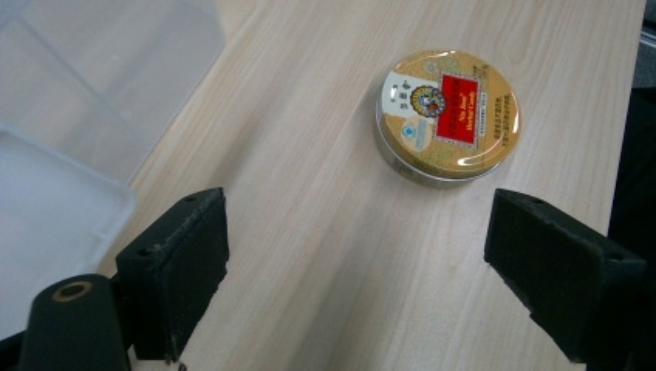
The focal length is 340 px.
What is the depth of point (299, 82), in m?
0.192
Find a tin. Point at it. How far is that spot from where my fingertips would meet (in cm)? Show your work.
Where the fingertips would meet: pixel (356, 207), depth ≈ 11.4 cm
Tin: pixel (447, 116), depth ≈ 16.2 cm
Forward = object depth − fingertip depth = 16.2 − 11.4 = 4.8 cm
Right of the fingertips ≈ 4.8 cm
Down from the fingertips ≈ -4.1 cm
Distance = √(forward² + right² + down²) = √(4.8² + 4.8² + (-4.1)²) = 7.9 cm
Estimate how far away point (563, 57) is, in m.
0.209
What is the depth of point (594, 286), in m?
0.063
